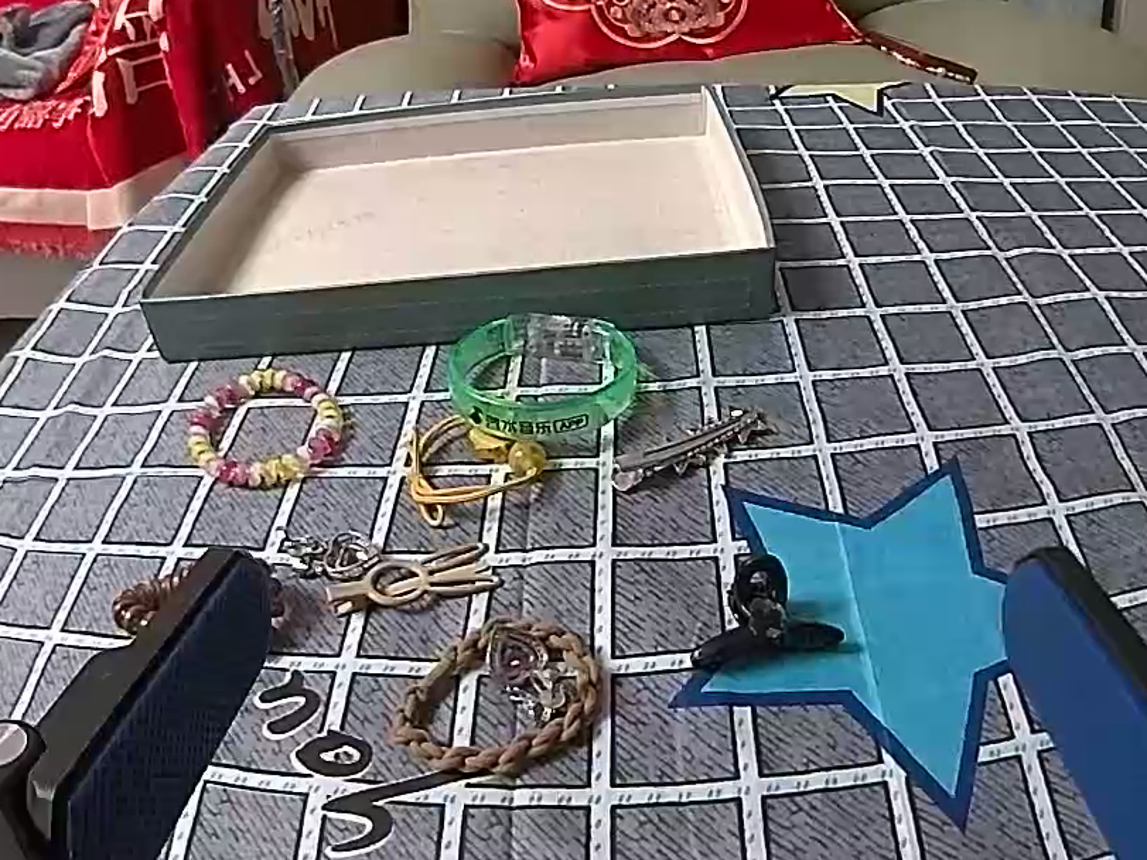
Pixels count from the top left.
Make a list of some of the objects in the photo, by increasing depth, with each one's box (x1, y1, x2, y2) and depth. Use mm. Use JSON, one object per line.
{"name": "brown braided bracelet", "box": [389, 618, 601, 777], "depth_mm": 217}
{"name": "black hair claw clip", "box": [692, 553, 844, 670], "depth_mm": 232}
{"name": "yellow hair tie", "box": [406, 414, 549, 528], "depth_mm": 304}
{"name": "colorful beaded bracelet", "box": [187, 369, 349, 489], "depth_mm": 326}
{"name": "green plastic bracelet", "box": [447, 314, 639, 438], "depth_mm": 362}
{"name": "rectangular tray", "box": [141, 88, 776, 362], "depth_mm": 466}

